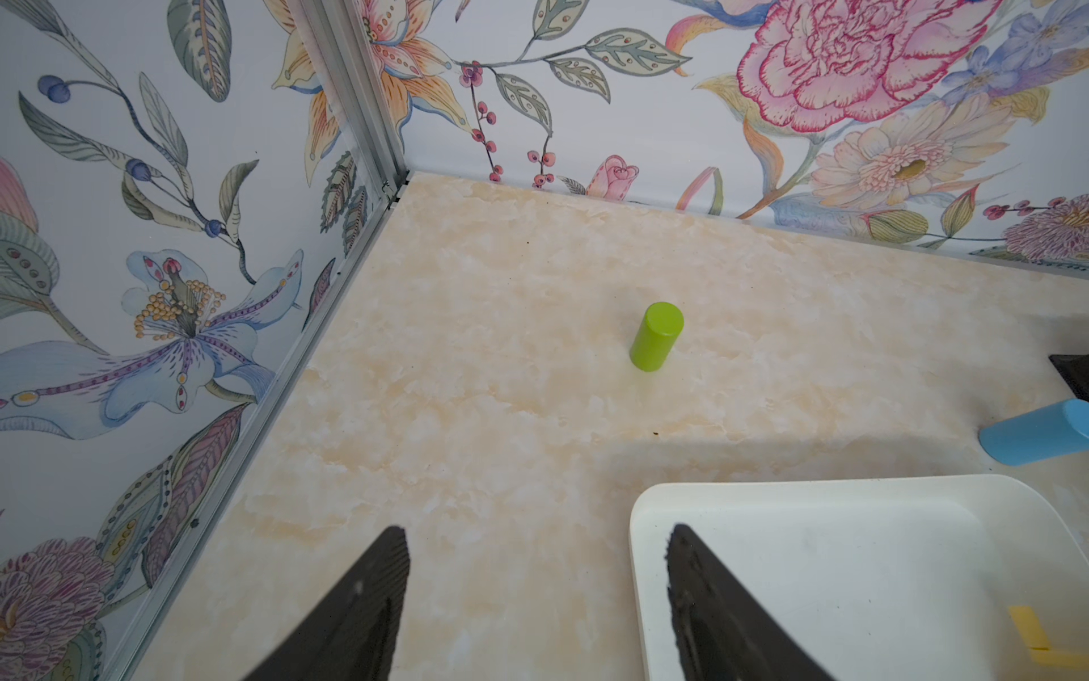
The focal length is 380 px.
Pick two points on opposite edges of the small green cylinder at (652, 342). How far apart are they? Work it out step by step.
Physical span: about 6.0 cm
Edge pixels: (639, 368), (672, 304)
Span in the image = sqrt((672 - 639)^2 + (368 - 304)^2) = 72 px
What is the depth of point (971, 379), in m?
0.328
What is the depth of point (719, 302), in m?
0.367
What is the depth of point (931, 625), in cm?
24.1
